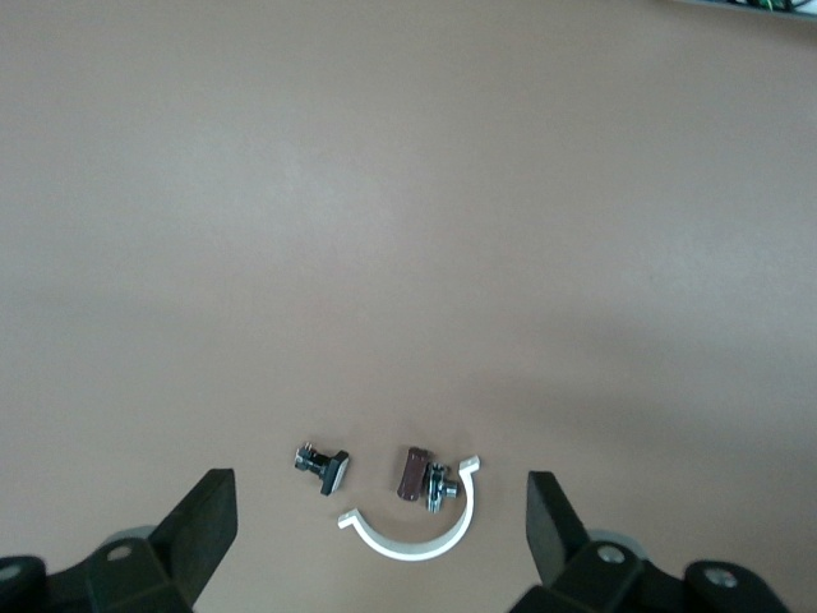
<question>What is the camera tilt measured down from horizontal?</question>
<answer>82°</answer>
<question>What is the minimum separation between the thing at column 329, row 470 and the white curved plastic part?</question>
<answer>3.5 cm</answer>
